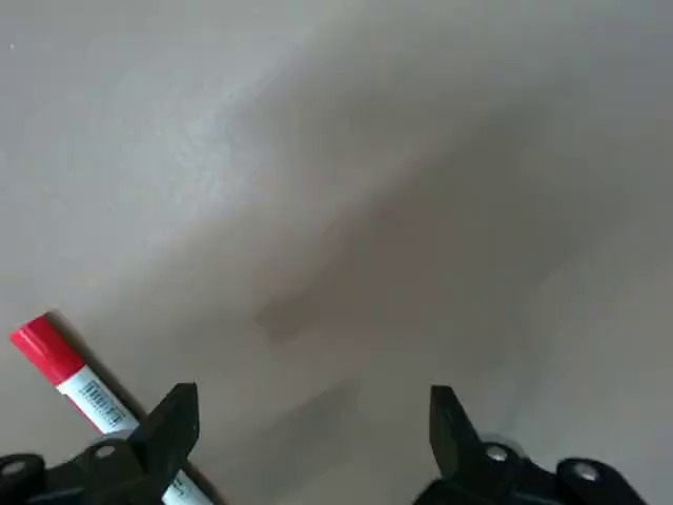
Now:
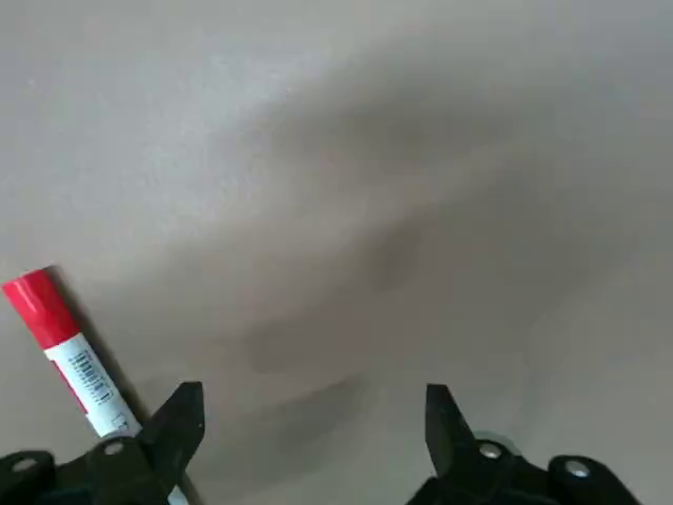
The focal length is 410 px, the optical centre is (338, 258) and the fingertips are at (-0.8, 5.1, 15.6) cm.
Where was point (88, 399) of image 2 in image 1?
[102, 422]
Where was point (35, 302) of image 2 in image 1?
[40, 346]
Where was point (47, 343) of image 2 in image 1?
[57, 379]
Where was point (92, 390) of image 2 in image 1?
[104, 415]
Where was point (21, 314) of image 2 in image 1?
[29, 357]
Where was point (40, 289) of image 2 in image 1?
[43, 335]
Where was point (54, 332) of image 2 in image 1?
[62, 370]
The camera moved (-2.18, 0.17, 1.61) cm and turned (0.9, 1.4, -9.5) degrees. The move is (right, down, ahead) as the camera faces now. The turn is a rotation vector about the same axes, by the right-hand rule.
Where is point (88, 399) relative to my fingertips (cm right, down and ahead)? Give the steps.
Match in image 1: (102, 422)
Lens distortion: small
With the camera's turn undone = (102, 422) rotated by (-0.9, -1.4, 9.5) degrees = (62, 389)
Parallax in x = 62 - 88 = -26 px
Pixels from centre = 62 - 338 = -276 px
Depth = (focal length * move right - pixels from centre * move ahead) / parallax = (410 * (-2.18) - (-276) * 1.61) / (-26) = (-893.8 - (-444.36)) / (-26) = -449.44 / (-26) = 17.3 cm
Right of the camera: about -10.7 cm
Down from the camera: about 6.0 cm
Offset = (right, down, depth) - fingertips = (-10.7, 6.0, 17.3) - (-0.8, 5.1, 15.6) = (-9.9, 0.9, 1.7) cm
Would the fingertips close on that exact spot? no
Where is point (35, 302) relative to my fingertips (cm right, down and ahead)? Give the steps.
Match in image 1: (40, 346)
Lens distortion: small
With the camera's turn undone = (40, 346) rotated by (-0.9, -1.4, 9.5) degrees = (12, 302)
Parallax in x = 12 - 35 = -23 px
Pixels from centre = 12 - 338 = -326 px
Depth = (focal length * move right - pixels from centre * move ahead) / parallax = (410 * (-2.18) - (-326) * 1.61) / (-23) = (-893.8 - (-524.86)) / (-23) = -368.94 / (-23) = 16.0 cm
Right of the camera: about -12.0 cm
Down from the camera: about 1.7 cm
Offset = (right, down, depth) - fingertips = (-12.0, 1.7, 16.0) - (-0.8, 5.1, 15.6) = (-11.2, -3.4, 0.4) cm
Would the fingertips close on that exact spot? no
